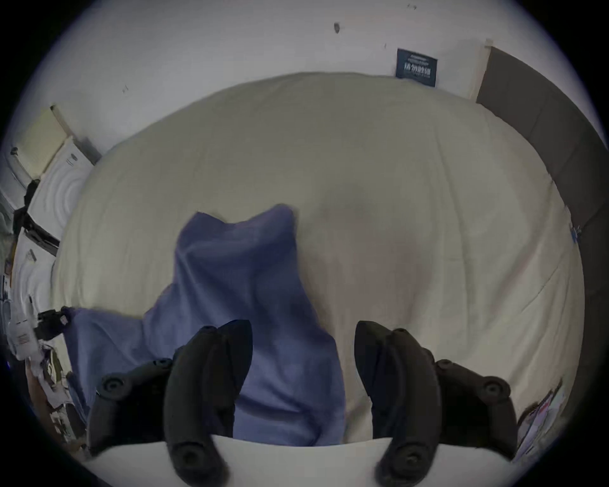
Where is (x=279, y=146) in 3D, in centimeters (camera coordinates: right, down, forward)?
(-3.3, -13.1, 21.8)

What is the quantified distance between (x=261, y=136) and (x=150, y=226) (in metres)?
0.209

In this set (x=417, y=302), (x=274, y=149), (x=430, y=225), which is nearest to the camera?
(x=417, y=302)

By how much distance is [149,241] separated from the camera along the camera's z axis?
0.589ft

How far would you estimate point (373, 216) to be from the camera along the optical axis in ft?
0.514

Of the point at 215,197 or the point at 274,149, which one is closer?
the point at 215,197

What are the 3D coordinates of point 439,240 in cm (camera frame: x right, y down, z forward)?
(12.6, -0.3, 13.8)

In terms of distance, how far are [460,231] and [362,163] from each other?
13.1 cm

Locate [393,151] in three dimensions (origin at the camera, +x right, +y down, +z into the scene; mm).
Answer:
(113, -117, 192)

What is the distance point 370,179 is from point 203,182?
0.208 meters

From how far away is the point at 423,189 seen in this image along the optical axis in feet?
0.534

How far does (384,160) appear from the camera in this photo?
18.6 centimetres

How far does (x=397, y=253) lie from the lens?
0.139m

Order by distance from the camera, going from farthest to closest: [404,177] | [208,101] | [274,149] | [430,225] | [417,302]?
1. [208,101]
2. [274,149]
3. [404,177]
4. [430,225]
5. [417,302]

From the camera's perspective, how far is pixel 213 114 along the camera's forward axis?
1.075 ft

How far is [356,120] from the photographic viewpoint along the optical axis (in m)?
0.233

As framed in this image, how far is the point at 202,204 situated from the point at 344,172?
16.8 centimetres

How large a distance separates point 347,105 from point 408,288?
324mm

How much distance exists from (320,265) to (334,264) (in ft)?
0.038

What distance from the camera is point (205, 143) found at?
0.258m

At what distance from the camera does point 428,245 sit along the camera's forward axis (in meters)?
0.138

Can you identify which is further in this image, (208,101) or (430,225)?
(208,101)
